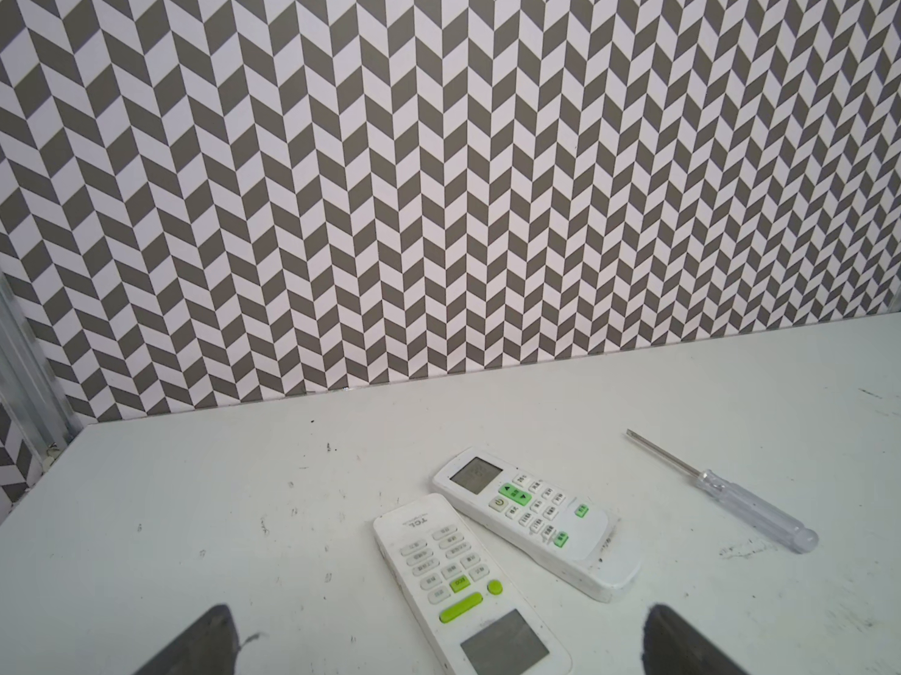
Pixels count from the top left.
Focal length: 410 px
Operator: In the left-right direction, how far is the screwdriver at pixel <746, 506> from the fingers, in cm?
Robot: It's 23.2 centimetres right.
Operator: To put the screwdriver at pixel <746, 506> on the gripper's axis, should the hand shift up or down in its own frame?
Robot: Move down.
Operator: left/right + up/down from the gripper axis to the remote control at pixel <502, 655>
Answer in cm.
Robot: It's 3.9 centimetres right and 12.1 centimetres down.
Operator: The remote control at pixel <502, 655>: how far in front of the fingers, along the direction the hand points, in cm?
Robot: 7.0 centimetres in the pointing direction.
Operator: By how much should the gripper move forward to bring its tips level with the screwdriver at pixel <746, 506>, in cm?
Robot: Close to 16.7 centimetres.
